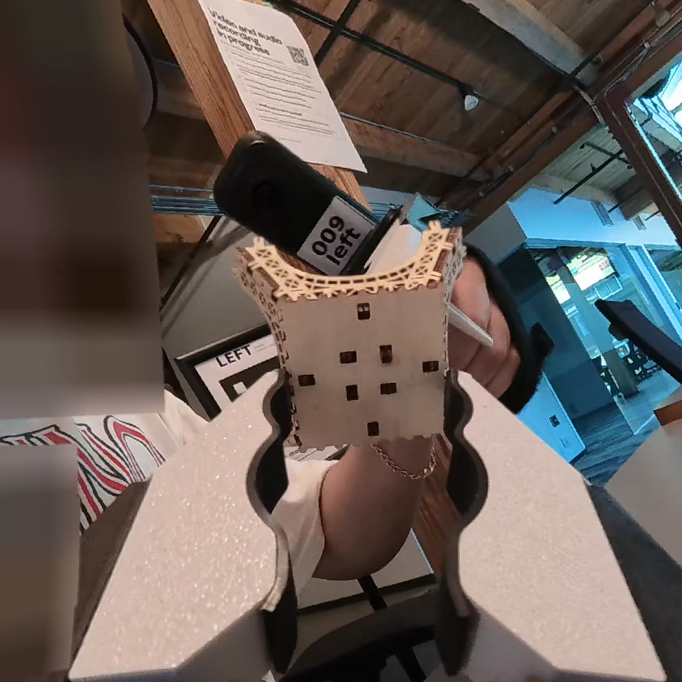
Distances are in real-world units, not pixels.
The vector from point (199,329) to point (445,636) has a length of 4.399m.
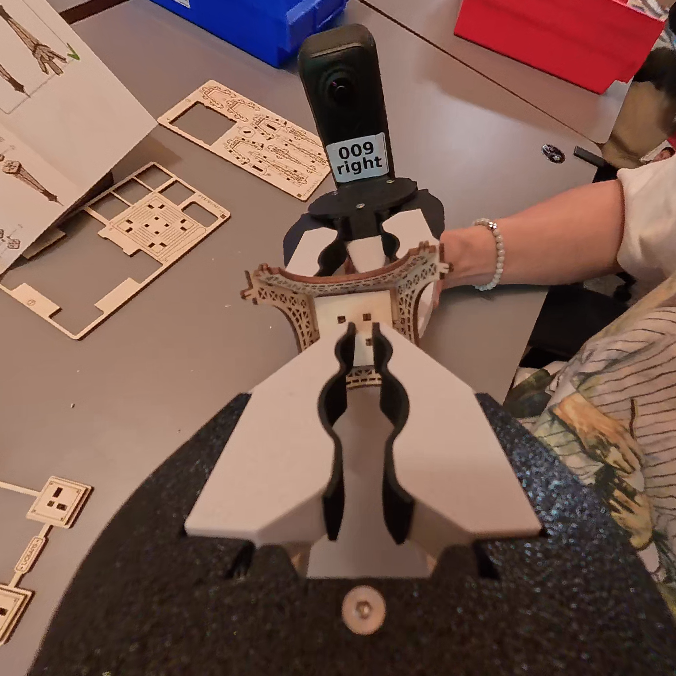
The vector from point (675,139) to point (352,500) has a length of 1.076m.
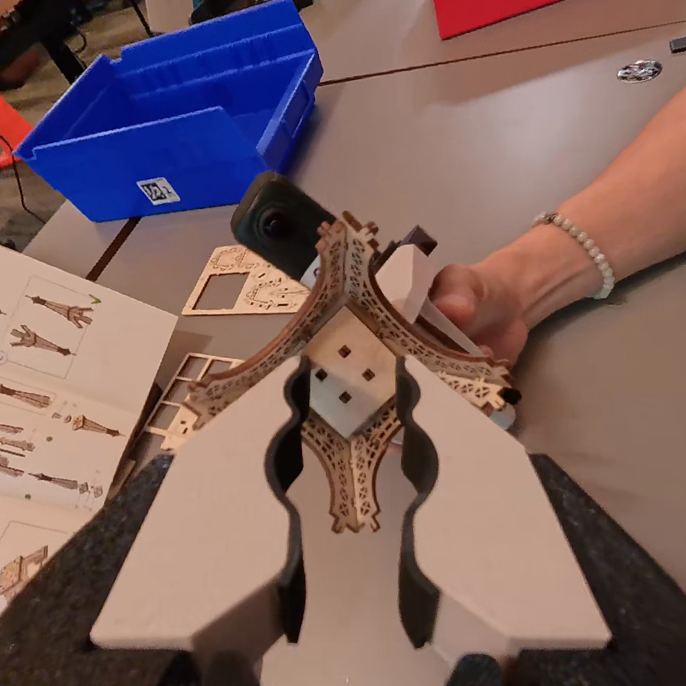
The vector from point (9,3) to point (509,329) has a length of 2.069m.
